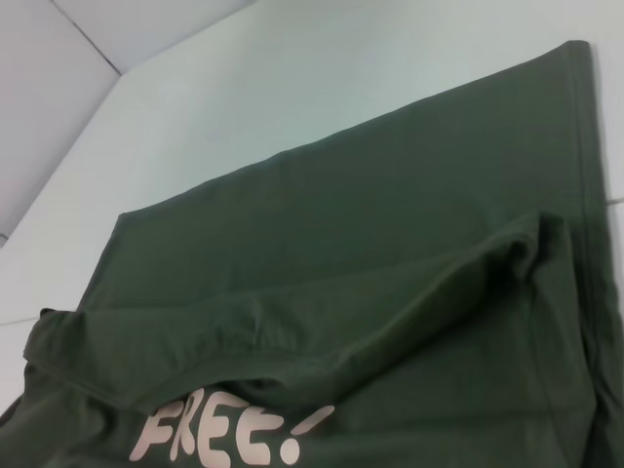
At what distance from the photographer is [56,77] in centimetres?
101.9

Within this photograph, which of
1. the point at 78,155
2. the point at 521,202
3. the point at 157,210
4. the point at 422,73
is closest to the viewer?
the point at 521,202

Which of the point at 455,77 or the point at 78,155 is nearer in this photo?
the point at 455,77

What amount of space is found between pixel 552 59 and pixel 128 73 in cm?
85.6

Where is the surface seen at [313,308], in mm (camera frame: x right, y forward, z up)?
(-3, 421, -52)

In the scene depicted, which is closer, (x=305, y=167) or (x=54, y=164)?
(x=305, y=167)

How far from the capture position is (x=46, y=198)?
3.041ft

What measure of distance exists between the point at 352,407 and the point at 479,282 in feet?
0.342

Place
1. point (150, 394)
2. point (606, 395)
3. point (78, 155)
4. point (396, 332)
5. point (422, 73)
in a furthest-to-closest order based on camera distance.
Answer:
1. point (78, 155)
2. point (422, 73)
3. point (150, 394)
4. point (396, 332)
5. point (606, 395)

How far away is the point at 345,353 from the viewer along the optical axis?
357mm

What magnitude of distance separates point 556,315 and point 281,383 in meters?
0.170

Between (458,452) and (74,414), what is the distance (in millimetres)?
340

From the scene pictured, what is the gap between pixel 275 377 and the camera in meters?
0.375

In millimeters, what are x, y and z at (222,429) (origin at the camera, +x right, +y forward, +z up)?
(-58, 364, -119)

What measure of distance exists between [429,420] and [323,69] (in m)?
0.453

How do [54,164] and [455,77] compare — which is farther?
[54,164]

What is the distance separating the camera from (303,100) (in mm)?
640

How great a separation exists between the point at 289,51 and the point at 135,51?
0.438 metres

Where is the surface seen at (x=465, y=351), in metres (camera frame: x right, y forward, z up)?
(0.082, 0.327, -0.064)

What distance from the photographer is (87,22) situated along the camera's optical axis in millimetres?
1027

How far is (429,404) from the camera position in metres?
0.320

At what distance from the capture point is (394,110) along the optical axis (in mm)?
527

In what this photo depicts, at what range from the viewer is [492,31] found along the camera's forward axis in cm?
51.9
